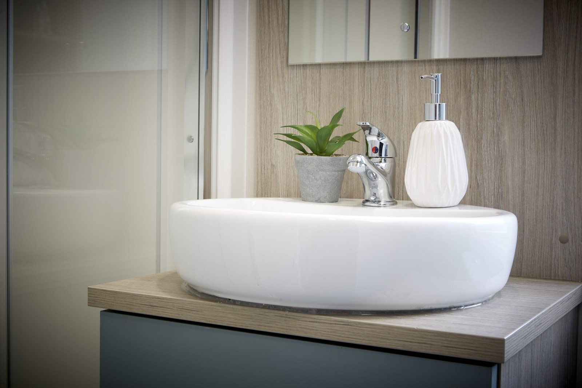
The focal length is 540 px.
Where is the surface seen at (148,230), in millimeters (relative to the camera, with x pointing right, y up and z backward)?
(-286, -72, -1089)

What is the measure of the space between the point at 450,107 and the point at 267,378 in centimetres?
60

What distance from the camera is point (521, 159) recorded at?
953 mm

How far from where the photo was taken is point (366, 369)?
0.63 m

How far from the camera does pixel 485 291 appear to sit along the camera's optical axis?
676mm

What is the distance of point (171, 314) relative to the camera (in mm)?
732

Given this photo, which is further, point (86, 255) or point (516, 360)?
point (86, 255)

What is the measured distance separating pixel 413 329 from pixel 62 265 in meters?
0.62

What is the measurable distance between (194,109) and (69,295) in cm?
46

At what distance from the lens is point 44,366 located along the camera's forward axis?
2.99 feet

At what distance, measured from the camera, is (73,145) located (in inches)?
36.2

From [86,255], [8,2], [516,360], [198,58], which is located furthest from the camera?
[198,58]

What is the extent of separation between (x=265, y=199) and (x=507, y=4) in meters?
0.56

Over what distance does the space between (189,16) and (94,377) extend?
0.76 m

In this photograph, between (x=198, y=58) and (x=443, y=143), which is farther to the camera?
(x=198, y=58)

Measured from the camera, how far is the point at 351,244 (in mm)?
616

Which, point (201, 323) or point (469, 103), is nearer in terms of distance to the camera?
point (201, 323)

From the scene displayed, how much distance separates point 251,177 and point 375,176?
0.31 metres

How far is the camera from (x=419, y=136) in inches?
35.8

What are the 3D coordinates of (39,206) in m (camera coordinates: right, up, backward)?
(-0.40, -0.02, -0.87)

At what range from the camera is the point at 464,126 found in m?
0.99

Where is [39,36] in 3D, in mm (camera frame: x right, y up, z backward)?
(-398, 248, -856)

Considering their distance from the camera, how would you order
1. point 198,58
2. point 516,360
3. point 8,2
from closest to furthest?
point 516,360 < point 8,2 < point 198,58
